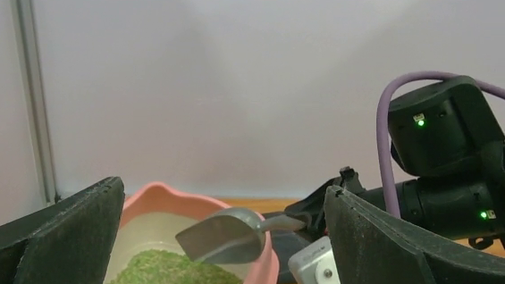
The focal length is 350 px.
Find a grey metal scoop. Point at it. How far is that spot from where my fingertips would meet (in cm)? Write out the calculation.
Where the fingertips would meet: pixel (222, 190), depth ≈ 14.9 cm
Grey metal scoop: pixel (230, 237), depth ≈ 46.8 cm
Forward = object depth - fingertip depth = 46.8 - 14.9 = 31.9 cm
Right of the fingertips ≈ 0.8 cm
Down from the fingertips ≈ 10.2 cm
Distance = √(forward² + right² + down²) = √(31.9² + 0.8² + 10.2²) = 33.5 cm
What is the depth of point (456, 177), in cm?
27.1
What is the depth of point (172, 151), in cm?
80.5
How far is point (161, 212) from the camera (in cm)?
63.0
